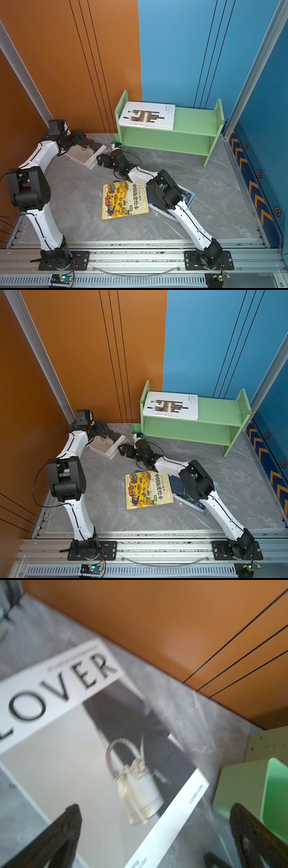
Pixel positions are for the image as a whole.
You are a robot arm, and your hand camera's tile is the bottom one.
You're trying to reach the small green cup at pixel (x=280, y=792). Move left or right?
right
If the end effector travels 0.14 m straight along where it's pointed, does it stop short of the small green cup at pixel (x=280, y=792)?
nope
